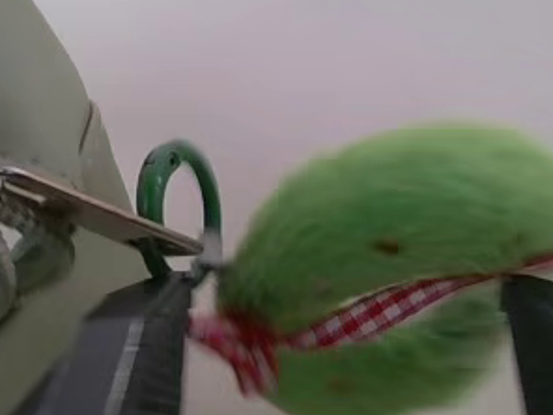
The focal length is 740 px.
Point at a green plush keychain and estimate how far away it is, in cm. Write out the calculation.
Position in the image: (359, 318)
Edges: (273, 403), (514, 131)
Size in pixels = √((514 − 273)² + (403 − 131)²) = 363 px
Real size ≈ 5.1 cm
Distance = focal length × real size ÷ size in pixels = 740 × 5.1 ÷ 363 = 10.4 cm
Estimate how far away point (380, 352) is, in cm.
10.6
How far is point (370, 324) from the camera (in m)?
0.10
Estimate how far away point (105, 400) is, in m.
0.07
